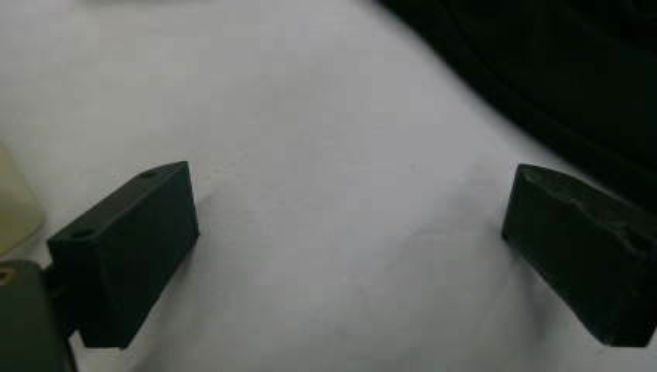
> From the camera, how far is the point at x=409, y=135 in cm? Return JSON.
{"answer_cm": 11.4}
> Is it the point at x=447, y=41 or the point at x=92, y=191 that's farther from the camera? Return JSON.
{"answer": "point at x=447, y=41"}
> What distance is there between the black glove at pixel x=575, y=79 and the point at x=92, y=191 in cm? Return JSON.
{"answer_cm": 17.1}
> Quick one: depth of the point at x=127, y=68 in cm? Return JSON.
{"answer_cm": 12.2}
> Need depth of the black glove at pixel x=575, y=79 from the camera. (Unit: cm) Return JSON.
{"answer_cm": 12.4}
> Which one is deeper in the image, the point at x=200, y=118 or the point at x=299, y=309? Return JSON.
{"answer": "point at x=200, y=118"}
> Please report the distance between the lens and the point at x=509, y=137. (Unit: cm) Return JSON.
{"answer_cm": 11.6}
